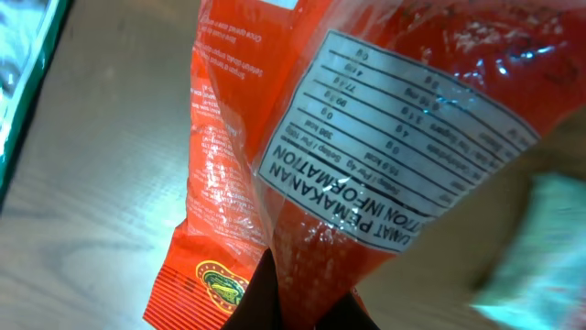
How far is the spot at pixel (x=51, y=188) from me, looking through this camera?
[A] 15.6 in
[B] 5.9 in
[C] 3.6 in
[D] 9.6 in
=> [D] 9.6 in
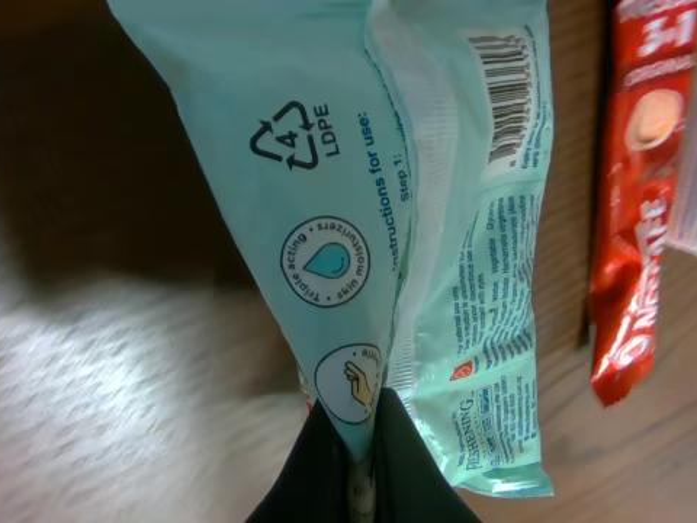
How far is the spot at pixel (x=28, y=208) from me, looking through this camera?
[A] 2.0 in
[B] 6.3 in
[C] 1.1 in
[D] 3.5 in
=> [D] 3.5 in
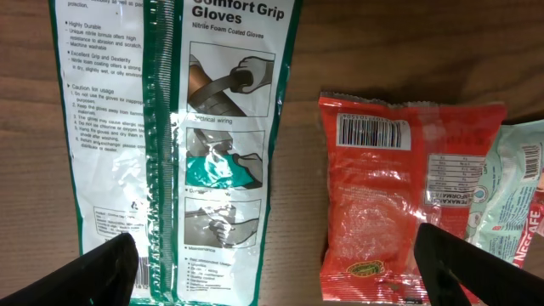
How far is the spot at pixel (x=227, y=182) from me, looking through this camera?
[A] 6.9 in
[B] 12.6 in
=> [A] 6.9 in
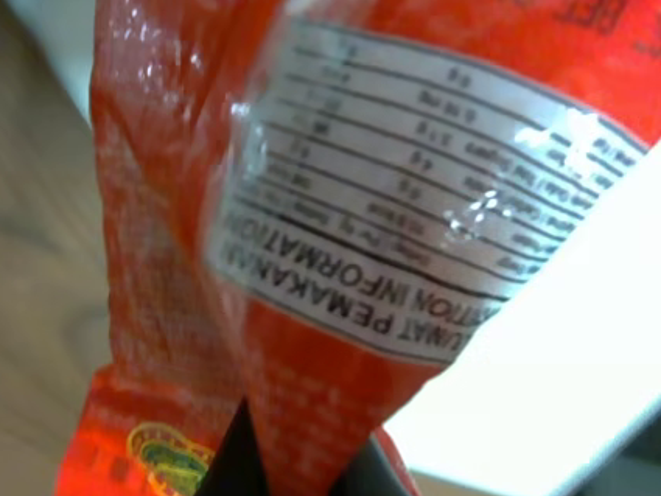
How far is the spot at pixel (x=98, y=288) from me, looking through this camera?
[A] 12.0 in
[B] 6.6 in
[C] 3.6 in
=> [A] 12.0 in
